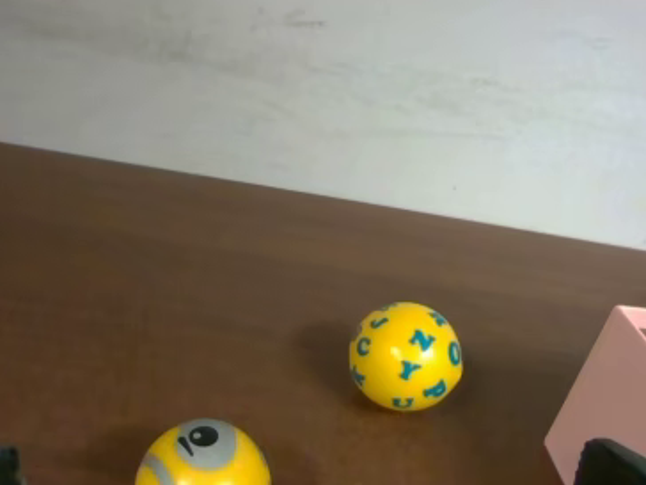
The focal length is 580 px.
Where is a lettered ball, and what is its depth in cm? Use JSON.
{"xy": [405, 354], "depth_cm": 31.8}
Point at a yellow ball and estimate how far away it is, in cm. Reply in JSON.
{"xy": [204, 471], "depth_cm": 22.7}
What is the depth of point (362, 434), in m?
0.33
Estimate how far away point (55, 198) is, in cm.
52.5
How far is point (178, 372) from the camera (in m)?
0.35
